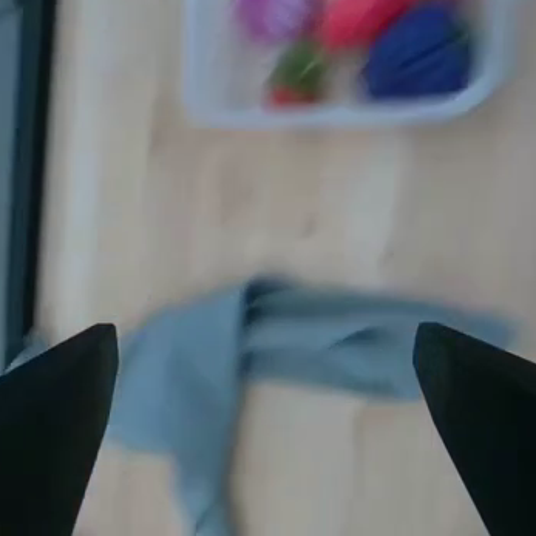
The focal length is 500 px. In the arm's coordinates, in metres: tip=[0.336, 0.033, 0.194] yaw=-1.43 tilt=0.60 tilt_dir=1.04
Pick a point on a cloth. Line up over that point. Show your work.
Cloth: pixel (283, 357)
Going straight down, the gripper lands at: (410, 299)
Error right in the image ≈ -0.075 m
Error up in the image ≈ -0.038 m
Image right, in the arm's axes = (cos(yaw), sin(yaw)) = (cos(-1.43), sin(-1.43)) = (0.140, -0.990)
Image up, in the arm's axes = (-sin(yaw), cos(yaw)) = (0.990, 0.140)
Move = error right × image right + error up × image up = -0.075 × (0.140, -0.990) + (-0.038) × (0.990, 0.140) = (-0.048, 0.069) m
Goal = tip + move = (0.336, 0.033) + (-0.048, 0.069) = (0.288, 0.102) m
Distance to move = √((-0.048)² + 0.069²) = 0.084 m
Lined up already (within 0.02 m)? 0.084 ≥ 0.02, so no
